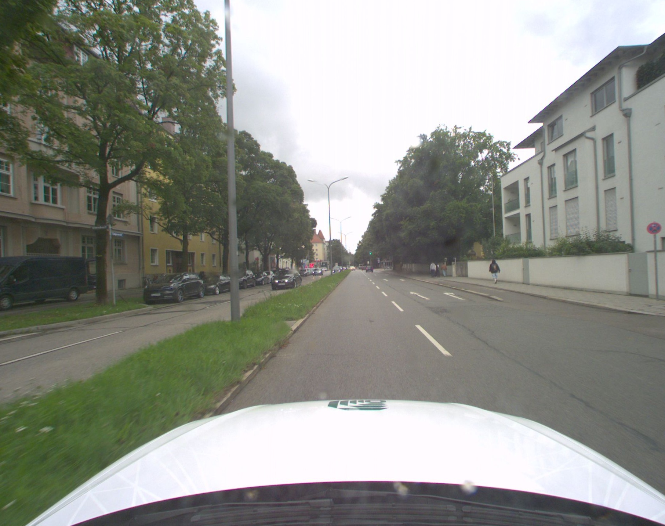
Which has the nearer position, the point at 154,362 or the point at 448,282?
the point at 154,362

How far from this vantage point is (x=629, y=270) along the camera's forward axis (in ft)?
43.2

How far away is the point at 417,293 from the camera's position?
19.3 meters

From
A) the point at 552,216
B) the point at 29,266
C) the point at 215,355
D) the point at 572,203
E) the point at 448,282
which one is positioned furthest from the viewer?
the point at 448,282

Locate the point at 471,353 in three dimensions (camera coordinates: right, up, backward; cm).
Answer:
(240, -153, -594)

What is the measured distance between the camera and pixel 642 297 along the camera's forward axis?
40.4 feet

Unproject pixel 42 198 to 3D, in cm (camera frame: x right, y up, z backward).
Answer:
(-1781, 390, -2316)

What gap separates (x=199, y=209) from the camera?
26886 mm

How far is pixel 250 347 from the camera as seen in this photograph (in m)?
5.49

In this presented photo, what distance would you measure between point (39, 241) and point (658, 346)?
3005cm

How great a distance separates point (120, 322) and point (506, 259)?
22.5m

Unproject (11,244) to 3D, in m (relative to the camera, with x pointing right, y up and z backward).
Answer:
(-18.06, 1.02, -21.28)

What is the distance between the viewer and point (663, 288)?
38.0 ft

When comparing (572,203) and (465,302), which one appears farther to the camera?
(572,203)

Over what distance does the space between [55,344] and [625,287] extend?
60.8 feet

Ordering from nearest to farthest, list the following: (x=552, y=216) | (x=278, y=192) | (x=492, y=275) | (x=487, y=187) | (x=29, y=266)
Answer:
(x=29, y=266)
(x=552, y=216)
(x=492, y=275)
(x=278, y=192)
(x=487, y=187)

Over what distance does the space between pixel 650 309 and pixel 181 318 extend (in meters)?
15.0

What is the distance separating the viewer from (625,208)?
17456mm

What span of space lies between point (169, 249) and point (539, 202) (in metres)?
35.0

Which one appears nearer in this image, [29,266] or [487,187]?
[29,266]

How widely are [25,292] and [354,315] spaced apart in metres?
16.3

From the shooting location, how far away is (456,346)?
21.1 feet

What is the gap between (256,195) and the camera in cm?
3077
